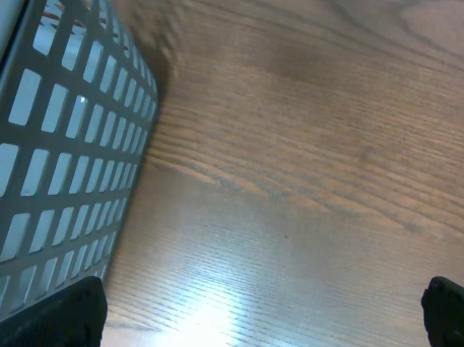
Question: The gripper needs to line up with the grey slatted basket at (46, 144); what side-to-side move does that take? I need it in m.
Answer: left by 0.120 metres

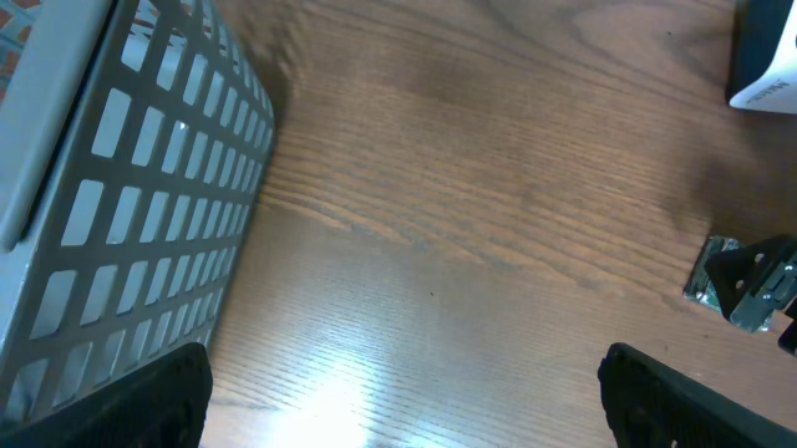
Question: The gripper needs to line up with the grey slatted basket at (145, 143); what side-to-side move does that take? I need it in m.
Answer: left by 0.118 metres

